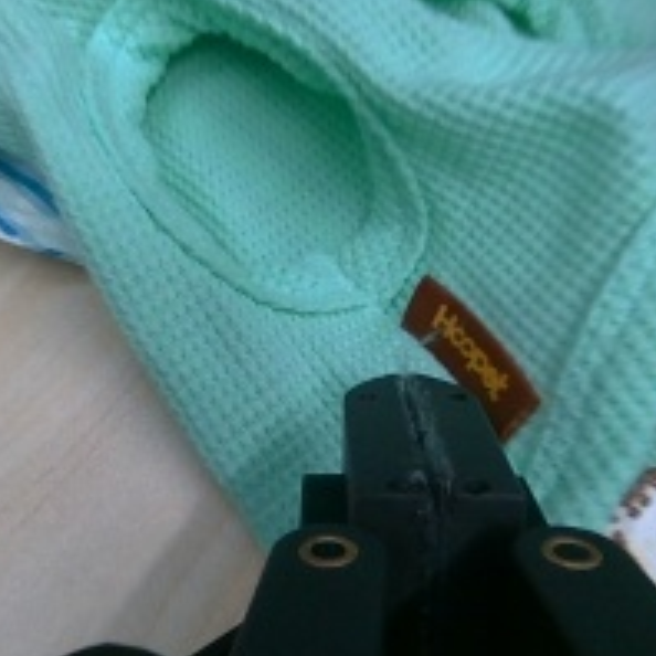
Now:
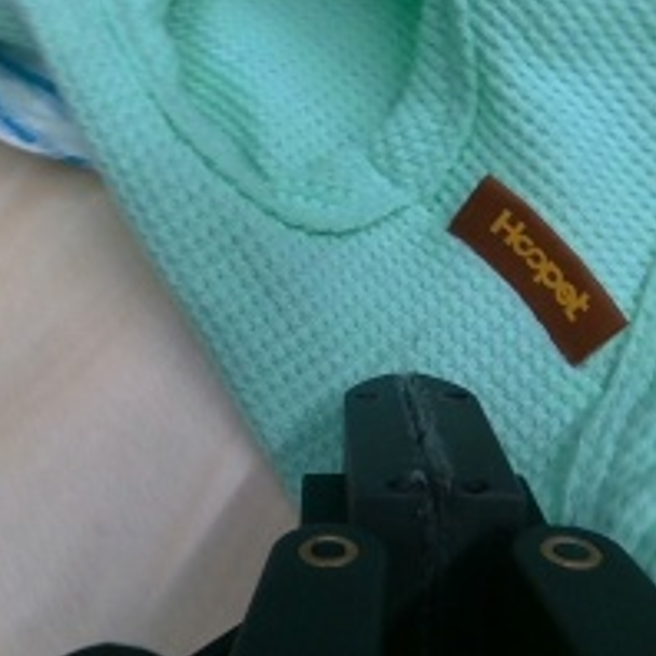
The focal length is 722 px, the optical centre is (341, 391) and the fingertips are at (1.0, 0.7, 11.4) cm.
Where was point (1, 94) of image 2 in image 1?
out of view
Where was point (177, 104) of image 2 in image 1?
[158, 199]
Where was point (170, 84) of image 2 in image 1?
[151, 181]
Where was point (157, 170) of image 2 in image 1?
[140, 256]
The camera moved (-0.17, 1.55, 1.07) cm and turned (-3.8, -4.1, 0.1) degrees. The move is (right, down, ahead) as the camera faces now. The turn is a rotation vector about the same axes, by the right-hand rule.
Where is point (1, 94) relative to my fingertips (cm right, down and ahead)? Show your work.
In image 1: out of view, so can't triangulate
Depth by eye: about 13.1 cm
Right of the camera = (x - centre x) * depth / focal length = (1 - 341) * 13.1 / 722 = -6.2 cm
Down from the camera = (y - centre y) * depth / focal length = (94 - 391) * 13.1 / 722 = -5.4 cm
Offset = (right, down, depth) - fingertips = (-6.2, -5.4, 13.1) - (1.0, 0.7, 11.4) = (-7.2, -6.1, 1.7) cm
Between the fingers? no
